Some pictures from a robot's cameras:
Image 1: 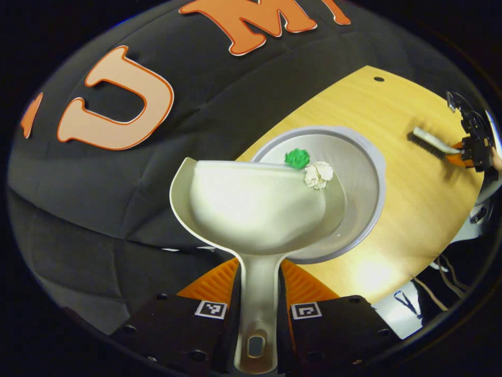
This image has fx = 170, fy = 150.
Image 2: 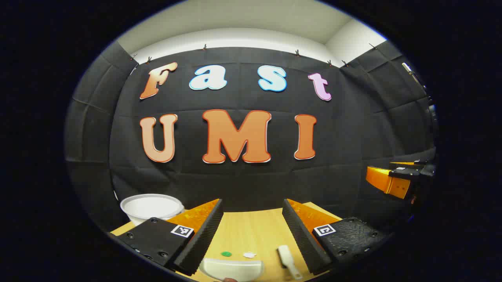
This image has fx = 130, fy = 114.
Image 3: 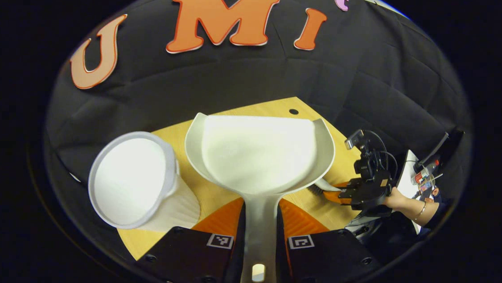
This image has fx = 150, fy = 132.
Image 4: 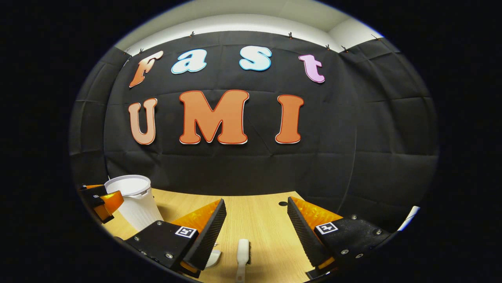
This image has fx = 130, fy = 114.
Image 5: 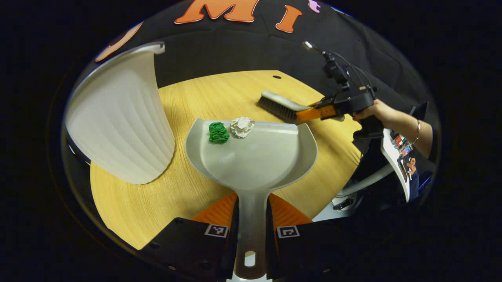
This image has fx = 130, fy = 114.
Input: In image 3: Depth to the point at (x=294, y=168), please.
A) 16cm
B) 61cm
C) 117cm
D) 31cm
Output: A
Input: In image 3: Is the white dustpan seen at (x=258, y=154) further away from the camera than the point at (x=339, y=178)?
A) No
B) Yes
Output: A
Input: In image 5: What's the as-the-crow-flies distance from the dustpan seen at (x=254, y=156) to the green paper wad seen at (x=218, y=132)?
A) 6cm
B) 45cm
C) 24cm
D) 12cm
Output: A
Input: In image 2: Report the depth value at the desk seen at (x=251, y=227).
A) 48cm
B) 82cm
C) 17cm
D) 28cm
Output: A
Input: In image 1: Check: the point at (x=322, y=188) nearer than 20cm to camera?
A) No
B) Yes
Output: B
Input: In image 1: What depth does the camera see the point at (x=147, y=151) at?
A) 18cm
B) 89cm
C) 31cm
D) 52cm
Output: C
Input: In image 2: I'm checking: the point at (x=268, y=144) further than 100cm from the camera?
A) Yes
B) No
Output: B
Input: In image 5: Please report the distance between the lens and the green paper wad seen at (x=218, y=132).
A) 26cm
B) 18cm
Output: B
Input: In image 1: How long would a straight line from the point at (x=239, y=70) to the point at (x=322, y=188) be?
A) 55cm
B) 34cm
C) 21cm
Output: B
